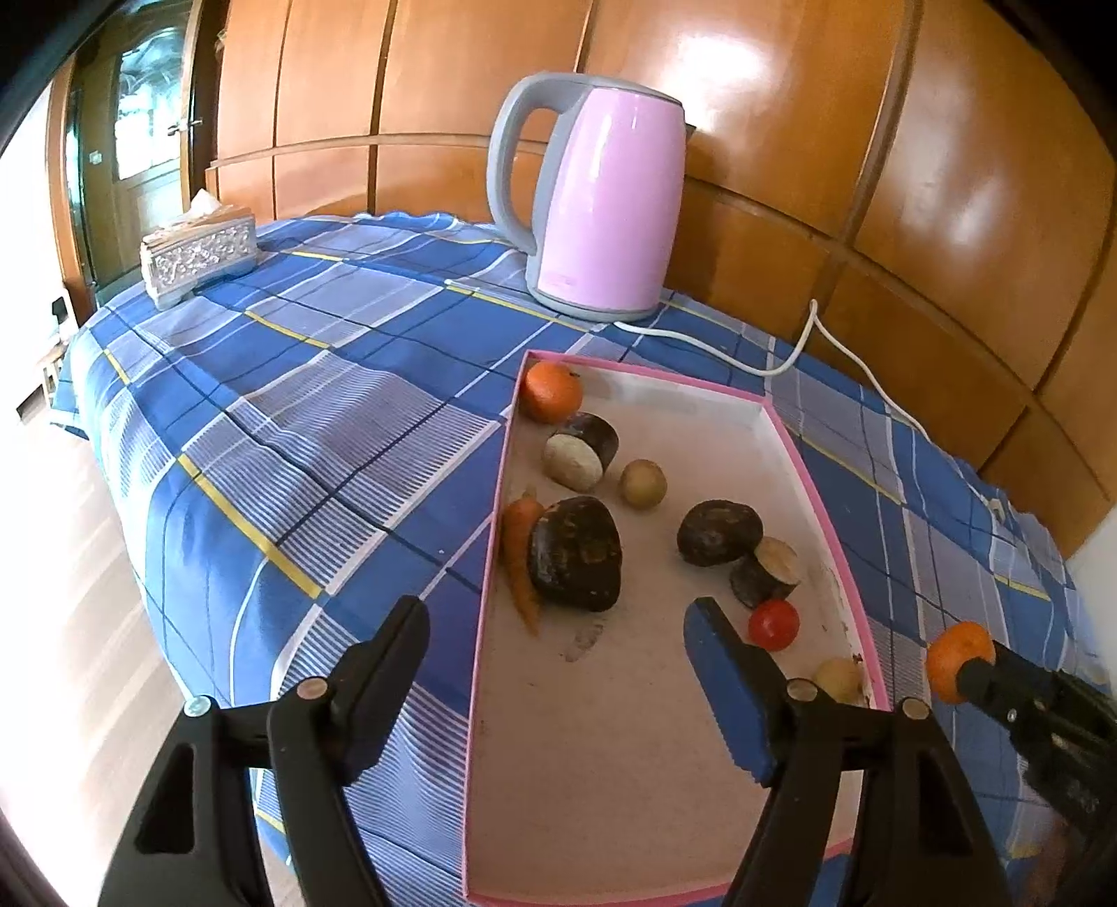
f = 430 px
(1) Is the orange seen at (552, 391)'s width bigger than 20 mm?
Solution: yes
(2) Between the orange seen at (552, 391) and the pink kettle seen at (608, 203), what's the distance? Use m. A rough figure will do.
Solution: I get 0.21 m.
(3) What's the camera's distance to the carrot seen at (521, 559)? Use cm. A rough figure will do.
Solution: Depth: 19 cm.
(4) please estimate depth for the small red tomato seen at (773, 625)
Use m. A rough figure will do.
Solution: It's about 0.18 m away.
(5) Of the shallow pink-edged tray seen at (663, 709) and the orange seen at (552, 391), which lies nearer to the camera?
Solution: The shallow pink-edged tray is in front.
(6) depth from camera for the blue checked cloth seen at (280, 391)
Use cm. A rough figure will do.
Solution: About 27 cm.
